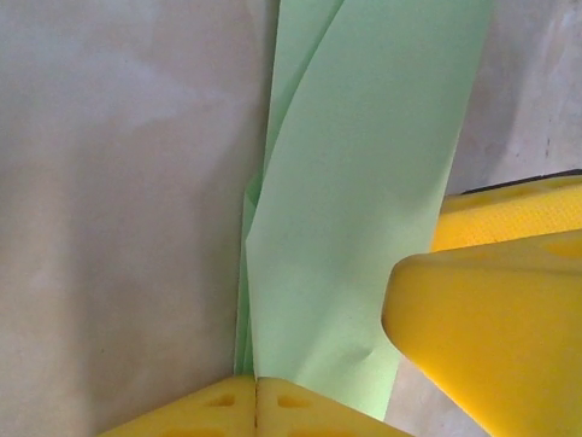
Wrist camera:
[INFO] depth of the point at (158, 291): 8 cm.
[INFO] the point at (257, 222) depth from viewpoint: 9 cm.
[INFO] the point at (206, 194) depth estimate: 8 cm.
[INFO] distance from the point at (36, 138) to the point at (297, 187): 5 cm.
